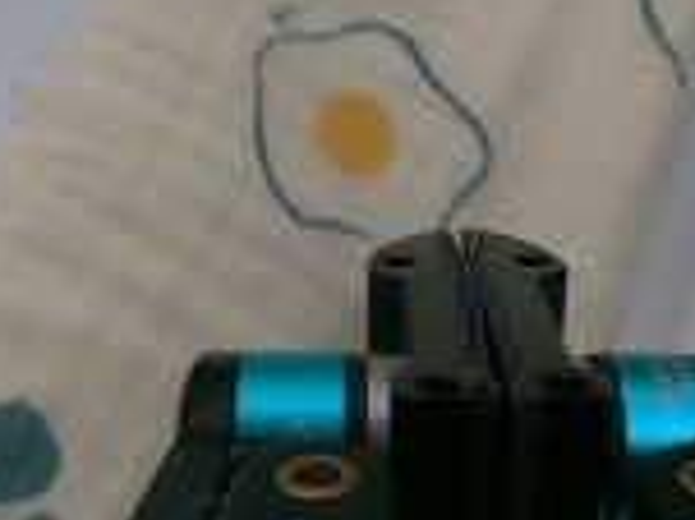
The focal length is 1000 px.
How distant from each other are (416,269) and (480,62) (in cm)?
4.2

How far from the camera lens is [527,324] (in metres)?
0.09

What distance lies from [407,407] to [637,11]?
3.49 inches

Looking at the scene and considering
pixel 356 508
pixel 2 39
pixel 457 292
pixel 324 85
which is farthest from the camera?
pixel 2 39

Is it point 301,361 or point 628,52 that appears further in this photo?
point 628,52

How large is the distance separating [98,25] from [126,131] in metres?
0.02

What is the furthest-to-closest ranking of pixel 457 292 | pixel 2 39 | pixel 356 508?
pixel 2 39
pixel 457 292
pixel 356 508

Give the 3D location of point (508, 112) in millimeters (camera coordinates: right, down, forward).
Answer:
(20, -18, 123)

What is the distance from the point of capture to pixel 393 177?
11.5 centimetres

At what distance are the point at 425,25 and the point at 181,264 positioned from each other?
0.05 metres

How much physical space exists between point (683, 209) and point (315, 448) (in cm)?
7.5

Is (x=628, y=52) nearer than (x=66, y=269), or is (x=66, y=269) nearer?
(x=66, y=269)

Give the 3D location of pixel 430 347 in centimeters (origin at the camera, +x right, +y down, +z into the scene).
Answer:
(0.7, 0.7, 8.2)

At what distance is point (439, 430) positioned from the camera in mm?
76

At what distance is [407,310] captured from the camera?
89mm

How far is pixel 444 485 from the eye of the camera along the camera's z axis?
7.6 cm

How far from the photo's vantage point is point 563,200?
0.12 m

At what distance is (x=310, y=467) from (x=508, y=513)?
17 millimetres

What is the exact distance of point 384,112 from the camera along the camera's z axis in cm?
12.0

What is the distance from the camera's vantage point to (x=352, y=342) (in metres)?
0.10

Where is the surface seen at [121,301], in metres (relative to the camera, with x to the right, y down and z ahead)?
(-0.023, 0.004, 0.103)

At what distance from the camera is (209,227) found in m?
0.11

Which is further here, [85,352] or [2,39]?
[2,39]
